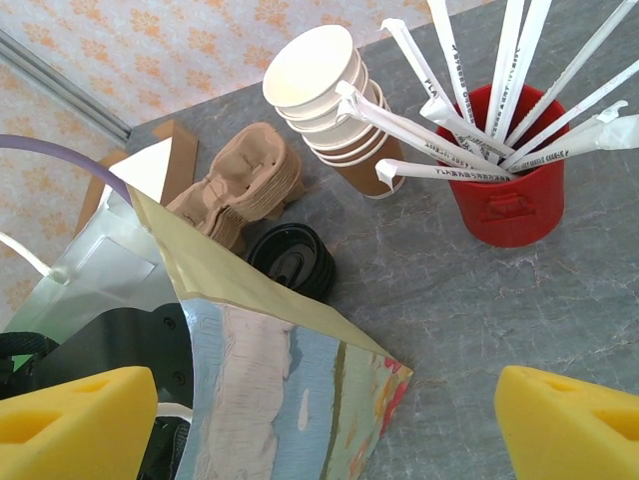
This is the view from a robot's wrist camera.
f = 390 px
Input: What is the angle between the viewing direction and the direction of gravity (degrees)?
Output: 39
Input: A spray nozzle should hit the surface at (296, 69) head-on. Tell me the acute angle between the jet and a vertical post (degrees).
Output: 3
